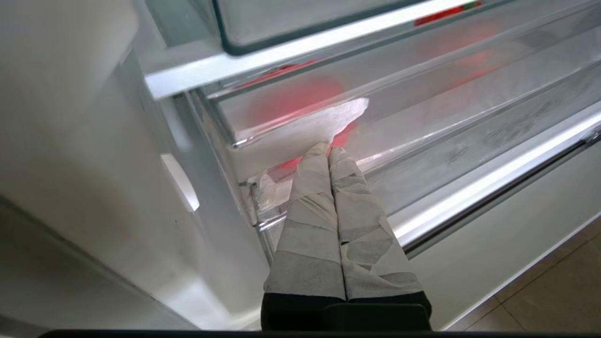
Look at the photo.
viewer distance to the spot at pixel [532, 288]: 99.3 cm
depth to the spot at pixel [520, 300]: 97.1 cm
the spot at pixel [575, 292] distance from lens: 98.2 cm
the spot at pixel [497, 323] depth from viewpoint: 93.4 cm
